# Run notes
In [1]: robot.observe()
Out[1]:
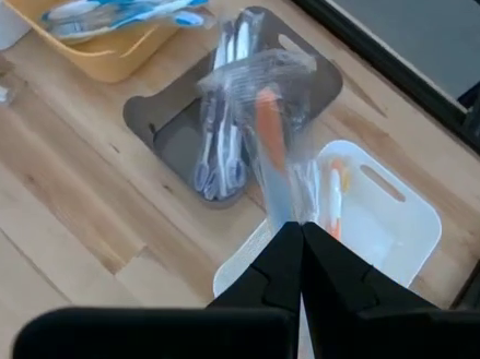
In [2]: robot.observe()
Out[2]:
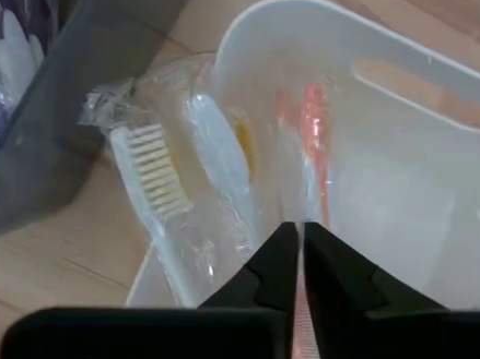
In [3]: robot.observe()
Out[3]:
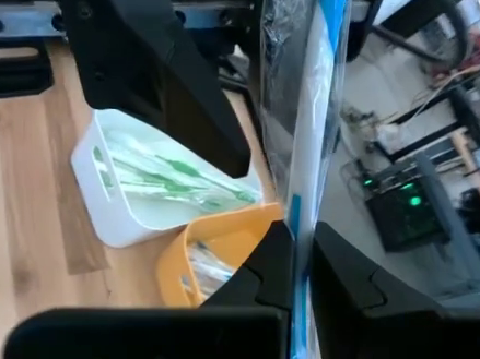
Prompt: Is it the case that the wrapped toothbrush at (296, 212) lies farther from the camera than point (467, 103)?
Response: No

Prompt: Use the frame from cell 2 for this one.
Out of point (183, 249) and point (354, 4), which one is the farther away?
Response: Of point (183, 249) and point (354, 4), the more distant from the viewpoint is point (354, 4).

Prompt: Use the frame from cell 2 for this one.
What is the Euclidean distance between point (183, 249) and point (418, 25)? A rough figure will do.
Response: Point (418, 25) lies at a distance from point (183, 249) of about 7 inches.

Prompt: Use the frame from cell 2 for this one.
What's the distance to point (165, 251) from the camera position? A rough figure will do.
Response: Point (165, 251) lies at roughly 4 inches from the camera.

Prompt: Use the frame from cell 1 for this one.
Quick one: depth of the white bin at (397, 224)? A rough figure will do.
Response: Measured from the camera, the white bin at (397, 224) is 15 inches away.

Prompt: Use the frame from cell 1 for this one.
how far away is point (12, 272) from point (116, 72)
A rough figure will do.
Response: The distance of point (116, 72) from point (12, 272) is about 9 inches.

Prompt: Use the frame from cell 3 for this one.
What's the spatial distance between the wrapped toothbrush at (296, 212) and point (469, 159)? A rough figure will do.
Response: Point (469, 159) lies at a distance from the wrapped toothbrush at (296, 212) of about 125 inches.

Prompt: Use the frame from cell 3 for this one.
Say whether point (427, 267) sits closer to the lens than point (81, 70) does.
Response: No

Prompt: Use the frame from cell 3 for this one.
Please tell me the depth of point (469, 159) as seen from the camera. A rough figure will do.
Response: Point (469, 159) is at a depth of 106 inches.

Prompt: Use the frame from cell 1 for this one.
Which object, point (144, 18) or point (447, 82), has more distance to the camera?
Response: Between point (144, 18) and point (447, 82), the greater distance from the camera belongs to point (447, 82).

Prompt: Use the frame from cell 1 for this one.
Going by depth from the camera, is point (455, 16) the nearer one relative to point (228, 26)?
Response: No

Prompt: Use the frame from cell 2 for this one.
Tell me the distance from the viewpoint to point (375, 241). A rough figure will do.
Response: The z-distance from the camera to point (375, 241) is 7 inches.

